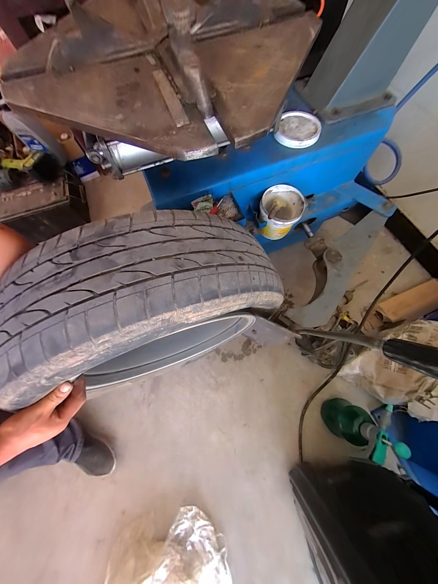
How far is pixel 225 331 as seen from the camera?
69.6 cm

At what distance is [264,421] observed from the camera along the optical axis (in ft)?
2.493

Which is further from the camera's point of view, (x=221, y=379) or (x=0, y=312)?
(x=221, y=379)

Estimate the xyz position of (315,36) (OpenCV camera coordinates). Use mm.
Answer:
(183, -483, 365)

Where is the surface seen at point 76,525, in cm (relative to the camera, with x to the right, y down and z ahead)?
(-49.1, 80.3, 66.5)

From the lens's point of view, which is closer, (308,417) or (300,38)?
(300,38)

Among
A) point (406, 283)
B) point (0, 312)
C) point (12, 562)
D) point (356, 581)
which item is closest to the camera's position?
point (0, 312)

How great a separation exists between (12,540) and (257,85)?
147.3 cm

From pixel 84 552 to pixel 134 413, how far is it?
40.8 centimetres

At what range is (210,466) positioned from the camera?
2.327 ft

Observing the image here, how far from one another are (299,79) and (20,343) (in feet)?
3.254

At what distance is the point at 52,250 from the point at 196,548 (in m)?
0.966

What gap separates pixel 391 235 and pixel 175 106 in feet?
3.994

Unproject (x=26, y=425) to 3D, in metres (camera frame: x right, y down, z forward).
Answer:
(-0.305, 0.212, 0.306)

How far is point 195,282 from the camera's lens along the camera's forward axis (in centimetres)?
27.1

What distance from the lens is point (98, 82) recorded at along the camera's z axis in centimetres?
32.2

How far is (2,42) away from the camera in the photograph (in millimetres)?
830

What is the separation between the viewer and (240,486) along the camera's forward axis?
69.0cm

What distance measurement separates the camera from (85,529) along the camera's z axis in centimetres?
65.9

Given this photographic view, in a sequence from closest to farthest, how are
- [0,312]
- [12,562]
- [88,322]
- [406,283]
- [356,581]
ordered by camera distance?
[88,322] → [0,312] → [356,581] → [12,562] → [406,283]

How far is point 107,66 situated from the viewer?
13.37 inches

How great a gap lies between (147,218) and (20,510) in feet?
3.768
